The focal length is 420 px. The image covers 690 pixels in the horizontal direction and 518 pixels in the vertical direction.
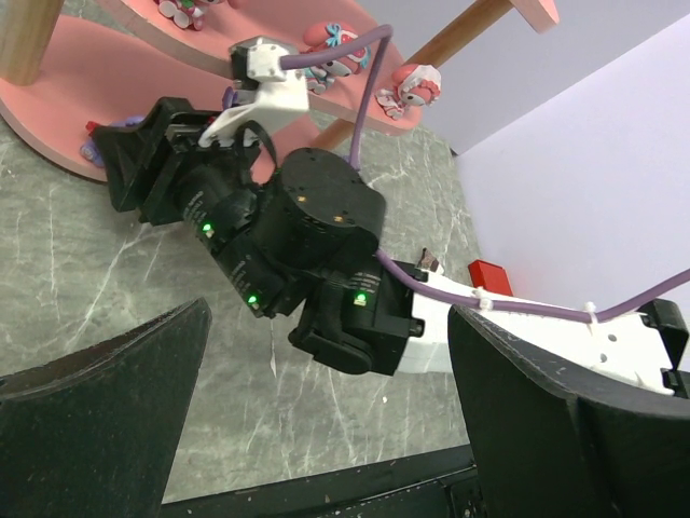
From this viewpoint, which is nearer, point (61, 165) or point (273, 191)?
point (273, 191)

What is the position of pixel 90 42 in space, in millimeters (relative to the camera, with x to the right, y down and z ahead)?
(-251, -217, 414)

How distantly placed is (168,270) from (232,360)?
0.360 feet

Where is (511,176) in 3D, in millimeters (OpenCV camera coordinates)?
(401, -203, 1004)

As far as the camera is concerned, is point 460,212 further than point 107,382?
Yes

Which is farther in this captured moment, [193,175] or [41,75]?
[41,75]

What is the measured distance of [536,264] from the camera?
921 mm

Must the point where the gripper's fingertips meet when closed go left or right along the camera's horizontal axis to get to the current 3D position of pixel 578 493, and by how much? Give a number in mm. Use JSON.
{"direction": "right", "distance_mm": 45}

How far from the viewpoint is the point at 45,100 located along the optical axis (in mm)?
362

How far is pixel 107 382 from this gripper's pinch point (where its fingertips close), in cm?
7.6

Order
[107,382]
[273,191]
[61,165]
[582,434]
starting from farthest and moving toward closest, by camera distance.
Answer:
[61,165], [273,191], [107,382], [582,434]

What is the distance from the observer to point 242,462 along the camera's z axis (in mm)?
391

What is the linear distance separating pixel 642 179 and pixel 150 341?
953mm

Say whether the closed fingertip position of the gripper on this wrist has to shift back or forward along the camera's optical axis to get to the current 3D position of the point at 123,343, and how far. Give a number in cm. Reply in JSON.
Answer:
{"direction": "back", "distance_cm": 4.7}

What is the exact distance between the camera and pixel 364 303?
0.283 m

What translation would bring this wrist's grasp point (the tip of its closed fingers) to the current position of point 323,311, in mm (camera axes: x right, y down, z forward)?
(-7, 14, 124)

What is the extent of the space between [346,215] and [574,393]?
16.7 centimetres

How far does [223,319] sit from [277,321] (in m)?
0.069

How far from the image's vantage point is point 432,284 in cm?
30.2

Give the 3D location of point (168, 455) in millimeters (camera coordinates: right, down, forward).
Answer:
(-49, 55, 118)

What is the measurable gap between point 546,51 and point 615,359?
0.783 meters

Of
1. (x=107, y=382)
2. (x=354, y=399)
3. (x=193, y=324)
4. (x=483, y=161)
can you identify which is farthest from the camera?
(x=483, y=161)

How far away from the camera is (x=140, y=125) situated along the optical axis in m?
0.282

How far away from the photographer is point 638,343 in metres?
0.291

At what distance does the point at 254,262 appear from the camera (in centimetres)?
27.1

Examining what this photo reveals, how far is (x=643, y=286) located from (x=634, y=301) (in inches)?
22.13

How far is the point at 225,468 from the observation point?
1.243 ft
